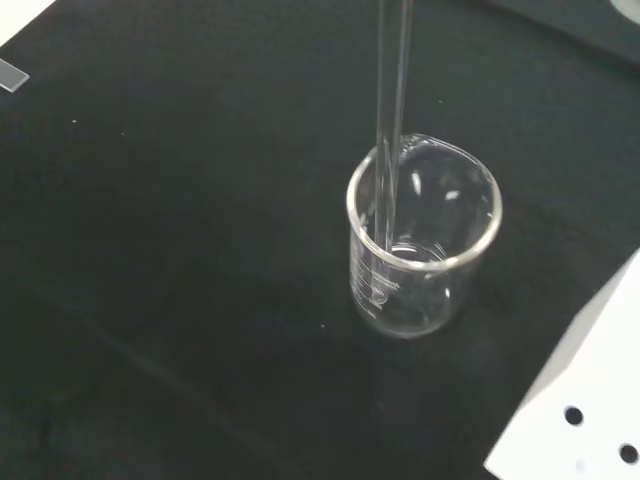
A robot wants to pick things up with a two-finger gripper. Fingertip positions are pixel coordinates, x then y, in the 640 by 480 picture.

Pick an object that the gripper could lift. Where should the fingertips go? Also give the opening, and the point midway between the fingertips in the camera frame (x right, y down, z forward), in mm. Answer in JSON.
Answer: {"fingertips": [[327, 208], [509, 251]], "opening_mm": 90, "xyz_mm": [46, -6, 299]}

